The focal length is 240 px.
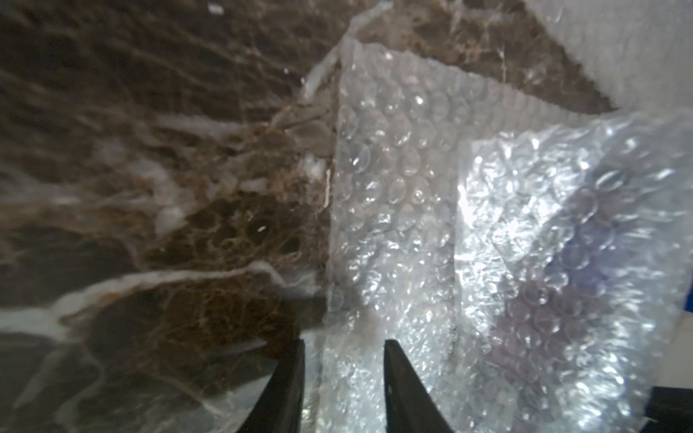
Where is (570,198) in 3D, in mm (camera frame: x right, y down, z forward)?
(90, -7, 96)

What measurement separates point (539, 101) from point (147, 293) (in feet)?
0.58

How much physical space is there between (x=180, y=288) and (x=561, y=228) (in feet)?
0.46

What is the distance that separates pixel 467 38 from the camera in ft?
0.31

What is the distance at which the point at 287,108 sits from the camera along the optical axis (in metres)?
0.07

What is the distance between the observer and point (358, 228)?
9.4cm

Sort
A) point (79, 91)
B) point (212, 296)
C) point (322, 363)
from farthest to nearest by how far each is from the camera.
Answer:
point (322, 363)
point (212, 296)
point (79, 91)

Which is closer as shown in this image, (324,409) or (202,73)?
(202,73)

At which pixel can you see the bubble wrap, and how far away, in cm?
[393, 187], 9.6 cm

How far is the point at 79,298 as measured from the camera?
6.3 cm

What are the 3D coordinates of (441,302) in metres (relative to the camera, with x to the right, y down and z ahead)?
(0.049, 0.040, 0.120)

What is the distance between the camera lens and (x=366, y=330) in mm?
109

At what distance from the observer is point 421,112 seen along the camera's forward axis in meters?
0.09

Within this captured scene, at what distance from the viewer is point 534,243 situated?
0.339 feet

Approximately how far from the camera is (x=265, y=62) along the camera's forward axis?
2.67 inches

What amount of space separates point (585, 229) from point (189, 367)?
15.0cm

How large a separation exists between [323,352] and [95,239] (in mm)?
84

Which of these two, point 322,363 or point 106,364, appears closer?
point 106,364
